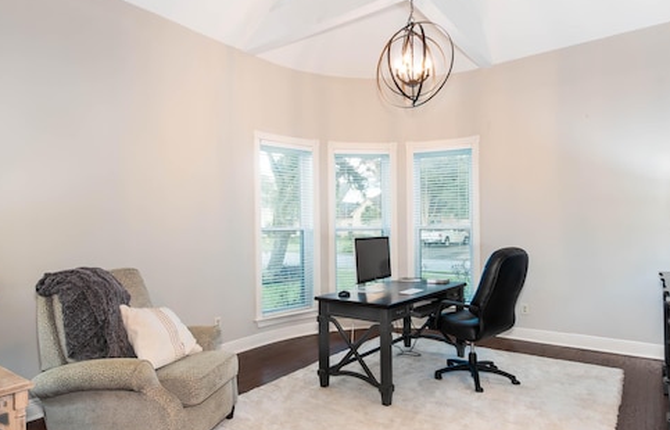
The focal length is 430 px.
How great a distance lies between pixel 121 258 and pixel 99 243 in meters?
0.22

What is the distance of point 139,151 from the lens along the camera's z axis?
3.59 metres

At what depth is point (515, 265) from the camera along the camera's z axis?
3.21m

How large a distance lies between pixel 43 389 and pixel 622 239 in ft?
15.5

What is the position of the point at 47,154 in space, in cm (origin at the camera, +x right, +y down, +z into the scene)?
(-199, -42, 302)

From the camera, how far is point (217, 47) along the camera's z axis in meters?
4.23

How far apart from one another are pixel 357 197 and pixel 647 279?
10.0ft

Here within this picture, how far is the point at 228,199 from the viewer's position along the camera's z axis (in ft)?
14.2

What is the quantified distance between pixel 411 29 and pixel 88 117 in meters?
2.47

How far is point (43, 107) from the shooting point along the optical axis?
119 inches

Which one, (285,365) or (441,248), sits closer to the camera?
(285,365)

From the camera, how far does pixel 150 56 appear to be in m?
3.68

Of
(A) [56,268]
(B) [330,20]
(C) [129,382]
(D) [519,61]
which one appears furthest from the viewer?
(D) [519,61]

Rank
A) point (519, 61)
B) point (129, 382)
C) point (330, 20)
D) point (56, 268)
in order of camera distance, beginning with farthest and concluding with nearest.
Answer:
point (519, 61) → point (330, 20) → point (56, 268) → point (129, 382)

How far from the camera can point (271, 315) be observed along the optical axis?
4684 mm

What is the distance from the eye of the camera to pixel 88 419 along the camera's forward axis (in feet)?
7.48

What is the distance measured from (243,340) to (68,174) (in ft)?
7.41

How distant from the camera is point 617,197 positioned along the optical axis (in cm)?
417

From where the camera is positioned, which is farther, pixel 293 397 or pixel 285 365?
pixel 285 365

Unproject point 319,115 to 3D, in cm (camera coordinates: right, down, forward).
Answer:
(-18, -117, 516)

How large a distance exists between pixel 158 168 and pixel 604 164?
4.17 meters

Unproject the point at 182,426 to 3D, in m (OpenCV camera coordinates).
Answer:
(-0.81, 1.12, 2.28)

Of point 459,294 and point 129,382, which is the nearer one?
point 129,382
